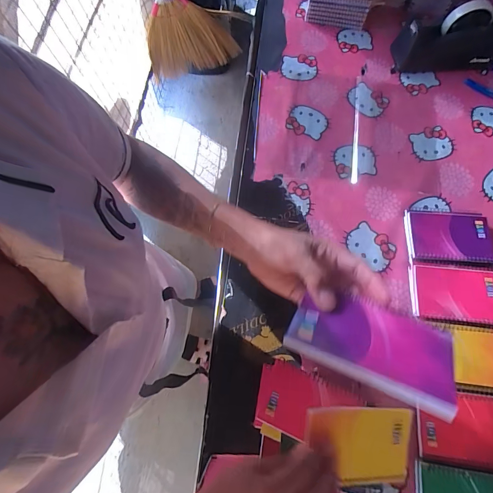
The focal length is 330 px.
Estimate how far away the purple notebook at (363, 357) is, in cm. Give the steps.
Edges: (290, 322), (457, 398)
Physical size ~ 15.8 cm
Size in the image = sqrt((457 - 290)**2 + (398 - 322)**2) = 183 px
Depth = focal length * physical size / size in the image = 330 * 15.8 / 183 = 28.5 cm
